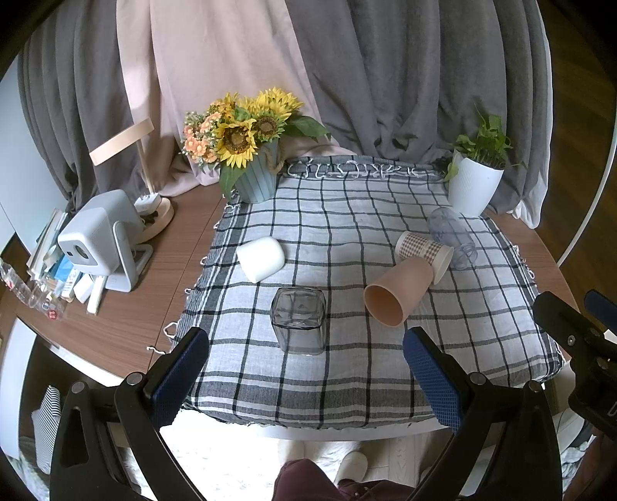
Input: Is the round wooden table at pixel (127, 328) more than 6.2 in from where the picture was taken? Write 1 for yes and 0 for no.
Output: 1
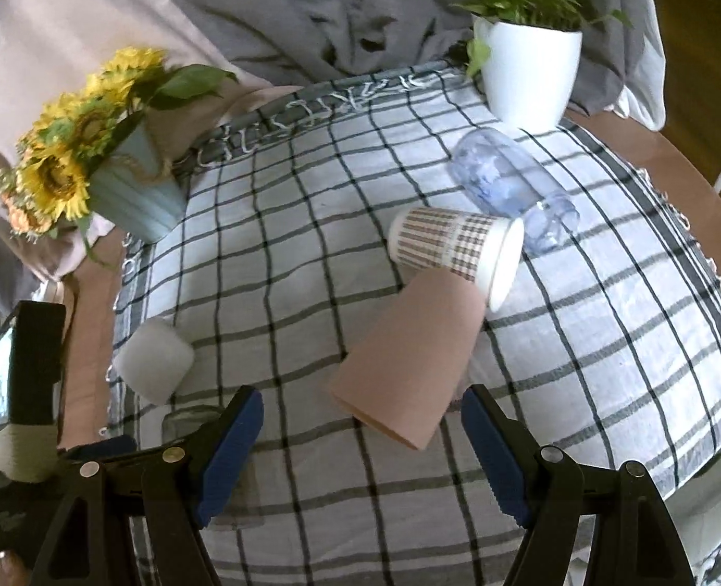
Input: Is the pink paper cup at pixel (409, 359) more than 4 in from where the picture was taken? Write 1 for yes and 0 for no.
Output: 1
